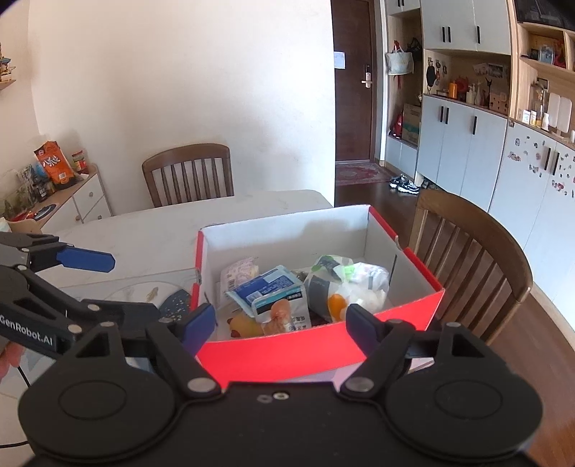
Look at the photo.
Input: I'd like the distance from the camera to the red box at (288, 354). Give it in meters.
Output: 0.262 metres
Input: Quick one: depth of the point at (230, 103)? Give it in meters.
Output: 1.150 metres
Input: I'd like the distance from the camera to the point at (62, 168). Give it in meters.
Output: 0.916 metres
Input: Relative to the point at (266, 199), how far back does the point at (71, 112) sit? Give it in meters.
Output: 0.225 metres
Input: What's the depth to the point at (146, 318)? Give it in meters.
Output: 0.157 metres
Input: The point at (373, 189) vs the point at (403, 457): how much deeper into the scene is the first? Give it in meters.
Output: 2.511 metres
